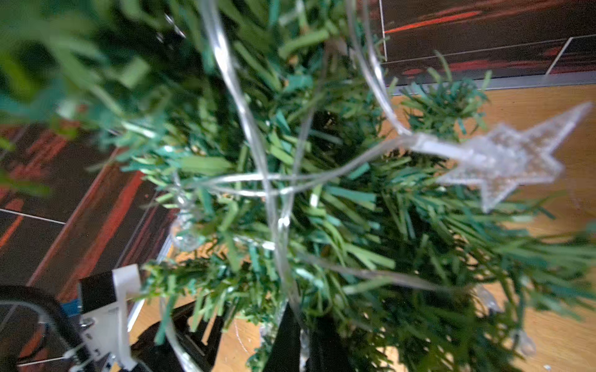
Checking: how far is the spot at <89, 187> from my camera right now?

42.0cm.

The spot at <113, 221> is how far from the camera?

46.0cm.

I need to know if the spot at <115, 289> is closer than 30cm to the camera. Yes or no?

Yes.

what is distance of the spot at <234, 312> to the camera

10.8cm.

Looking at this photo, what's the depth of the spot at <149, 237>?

52.6cm.

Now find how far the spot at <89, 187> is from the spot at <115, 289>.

33.4cm.

